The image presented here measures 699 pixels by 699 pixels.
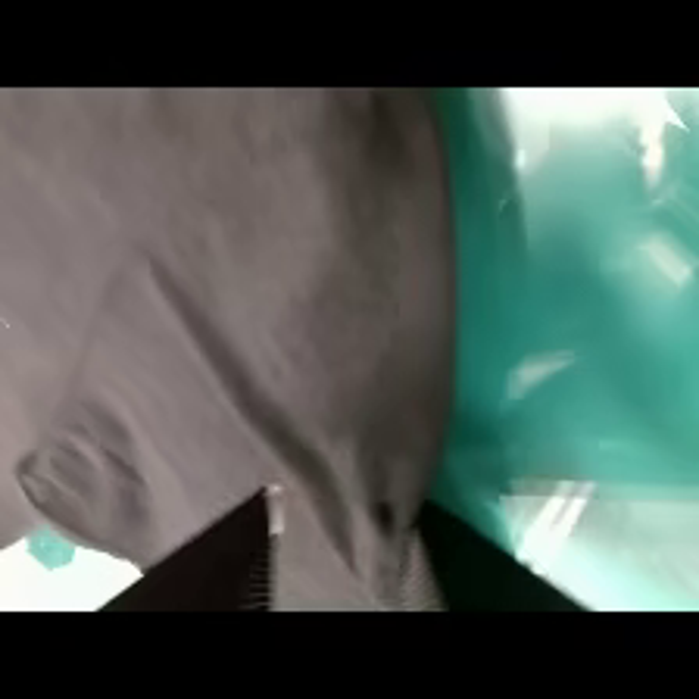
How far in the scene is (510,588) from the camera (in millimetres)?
111

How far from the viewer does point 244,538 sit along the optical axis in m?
0.136

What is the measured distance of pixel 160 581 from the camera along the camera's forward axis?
11.6 centimetres

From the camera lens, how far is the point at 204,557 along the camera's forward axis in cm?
12.5

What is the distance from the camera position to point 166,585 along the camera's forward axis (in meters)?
0.115

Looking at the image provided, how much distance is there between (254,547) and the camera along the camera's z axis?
138mm
